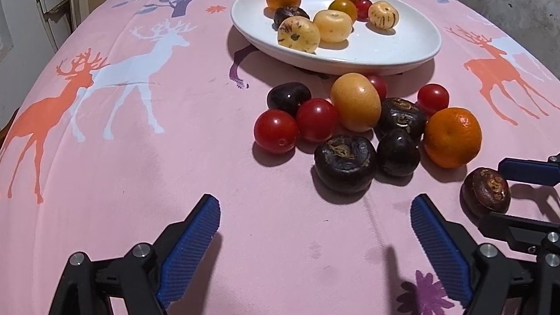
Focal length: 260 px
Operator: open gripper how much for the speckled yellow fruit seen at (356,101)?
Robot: 3.2 cm
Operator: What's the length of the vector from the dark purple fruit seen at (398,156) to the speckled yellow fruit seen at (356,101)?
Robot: 4.7 cm
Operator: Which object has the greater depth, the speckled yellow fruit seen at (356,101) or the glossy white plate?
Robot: The glossy white plate
